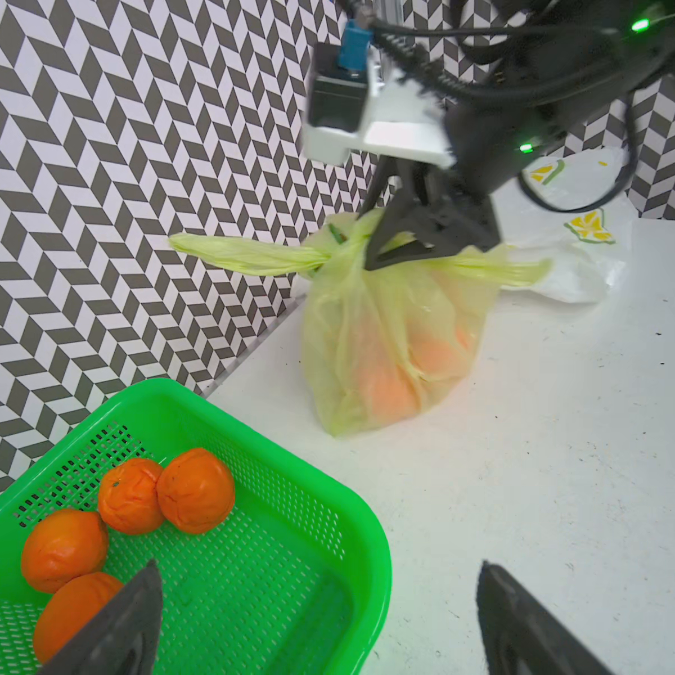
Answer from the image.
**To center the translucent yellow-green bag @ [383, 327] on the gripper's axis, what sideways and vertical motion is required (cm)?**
Right by 8.1 centimeters, down by 4.6 centimeters.

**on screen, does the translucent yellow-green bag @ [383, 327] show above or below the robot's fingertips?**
Above.

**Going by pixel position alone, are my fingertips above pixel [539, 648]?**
Yes.

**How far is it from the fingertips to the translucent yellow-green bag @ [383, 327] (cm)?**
27.6 centimeters.

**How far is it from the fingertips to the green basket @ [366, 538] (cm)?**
18.7 centimeters.

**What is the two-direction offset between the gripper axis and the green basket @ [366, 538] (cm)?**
Right by 4.9 centimeters, down by 13.5 centimeters.

